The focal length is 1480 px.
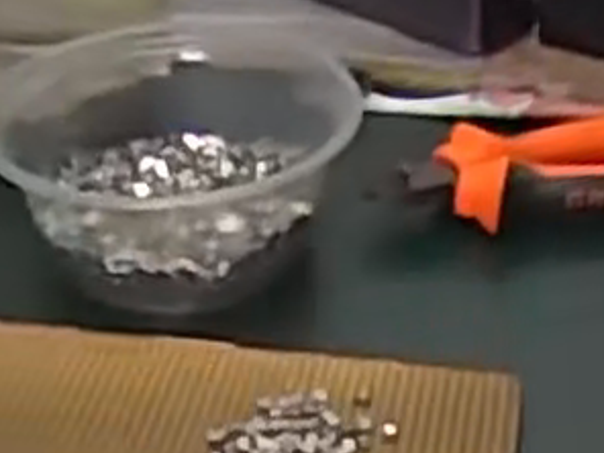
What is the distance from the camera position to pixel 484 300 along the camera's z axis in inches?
22.98

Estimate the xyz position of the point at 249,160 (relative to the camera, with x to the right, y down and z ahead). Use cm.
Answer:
(-2.0, -2.6, 58.6)

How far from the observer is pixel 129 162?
1.933ft

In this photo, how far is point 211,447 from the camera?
18.04 inches

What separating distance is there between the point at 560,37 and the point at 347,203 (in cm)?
15.7

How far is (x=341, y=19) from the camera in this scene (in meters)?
0.697

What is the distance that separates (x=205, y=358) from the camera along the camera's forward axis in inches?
19.64

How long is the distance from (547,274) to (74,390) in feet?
0.641

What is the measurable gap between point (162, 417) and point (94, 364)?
40mm

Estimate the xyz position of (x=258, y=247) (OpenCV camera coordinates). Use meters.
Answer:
(-0.015, 0.007, 0.523)

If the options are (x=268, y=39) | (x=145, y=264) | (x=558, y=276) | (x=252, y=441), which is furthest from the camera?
(x=268, y=39)

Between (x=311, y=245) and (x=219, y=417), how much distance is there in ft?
0.416

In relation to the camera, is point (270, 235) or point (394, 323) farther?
point (394, 323)

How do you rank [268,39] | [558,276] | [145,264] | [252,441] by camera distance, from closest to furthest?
[252,441] < [145,264] < [558,276] < [268,39]

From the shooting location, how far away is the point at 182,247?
1.739 feet

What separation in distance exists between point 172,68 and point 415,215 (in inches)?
5.00

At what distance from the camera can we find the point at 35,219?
0.534 m

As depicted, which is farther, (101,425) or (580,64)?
(580,64)

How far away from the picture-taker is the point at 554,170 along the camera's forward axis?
566 mm

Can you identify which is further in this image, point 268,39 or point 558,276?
point 268,39

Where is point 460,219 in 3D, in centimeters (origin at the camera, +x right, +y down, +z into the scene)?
(6.1, -0.3, 56.5)

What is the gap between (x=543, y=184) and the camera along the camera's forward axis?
1.822 ft

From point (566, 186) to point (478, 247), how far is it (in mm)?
41
